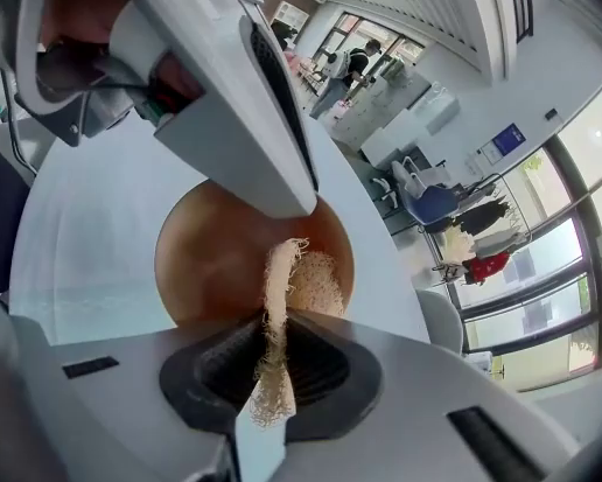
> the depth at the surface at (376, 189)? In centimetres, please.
It's 236.5 centimetres away.
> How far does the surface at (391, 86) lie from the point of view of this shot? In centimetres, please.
Estimated at 216.3 centimetres.
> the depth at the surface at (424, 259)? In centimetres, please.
Estimated at 248.3 centimetres.
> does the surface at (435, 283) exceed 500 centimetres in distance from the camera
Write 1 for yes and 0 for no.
0
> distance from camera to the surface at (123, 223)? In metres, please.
About 0.141 metres from the camera.
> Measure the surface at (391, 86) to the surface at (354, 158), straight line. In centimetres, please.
Looks like 146.4 centimetres.
